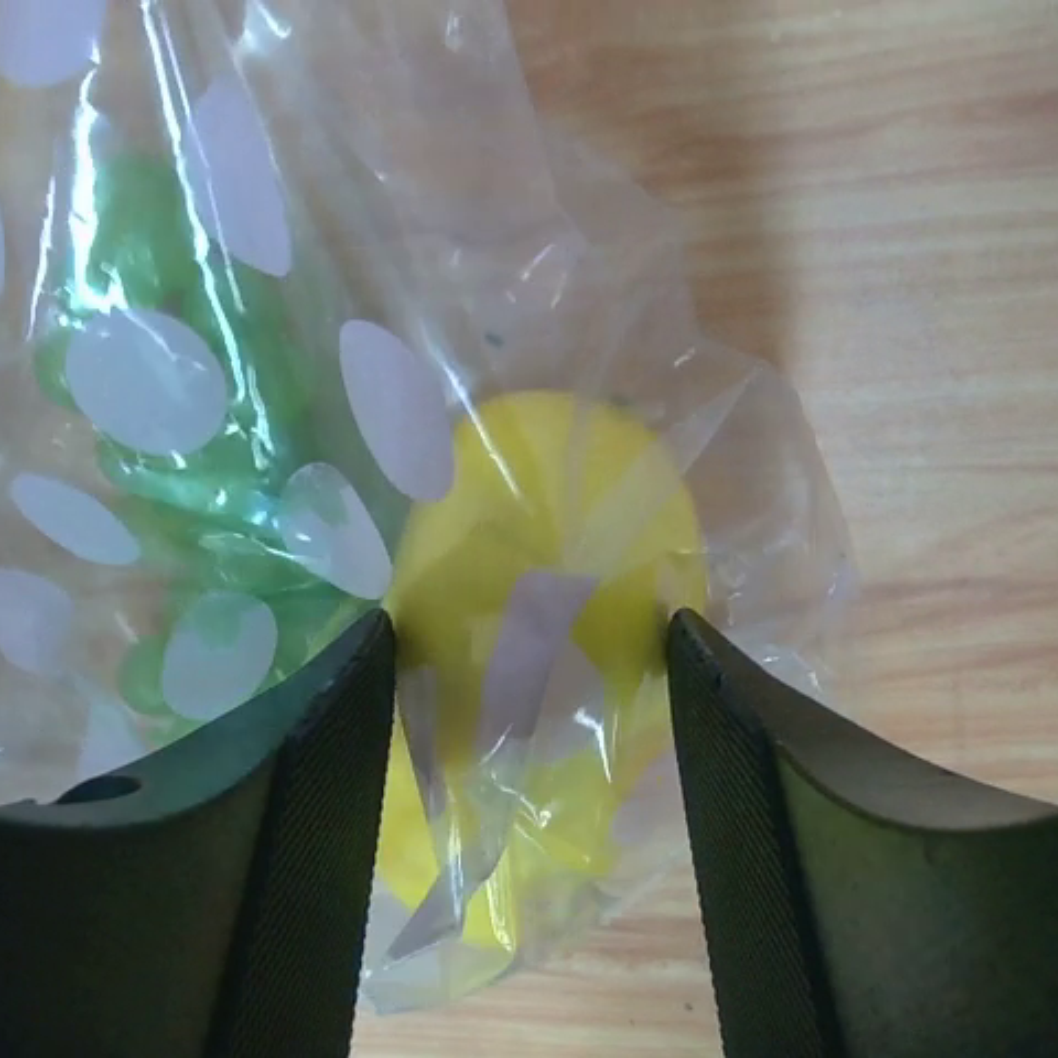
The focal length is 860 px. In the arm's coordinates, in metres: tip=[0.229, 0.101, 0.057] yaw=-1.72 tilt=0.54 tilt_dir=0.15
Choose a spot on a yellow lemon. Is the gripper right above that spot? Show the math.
Yellow lemon: pixel (567, 490)
Spot straight below the gripper: (535, 641)
Error right in the picture ≈ 0.005 m
Error up in the picture ≈ 0.027 m
Picture right, in the arm's axes = (cos(yaw), sin(yaw)) = (cos(-1.72), sin(-1.72)) = (-0.149, -0.989)
Picture up, in the arm's axes = (-sin(yaw), cos(yaw)) = (0.989, -0.149)
Move = error right · picture right + error up · picture up = 0.005 · (-0.149, -0.989) + 0.027 · (0.989, -0.149) = (0.026, -0.009) m
New position = tip + move = (0.229, 0.101) + (0.026, -0.009) = (0.255, 0.092) m
Distance to move = √(0.026² + (-0.009)²) = 0.028 m
Lined up (within 0.02 m)? 0.028 ≥ 0.02, so no
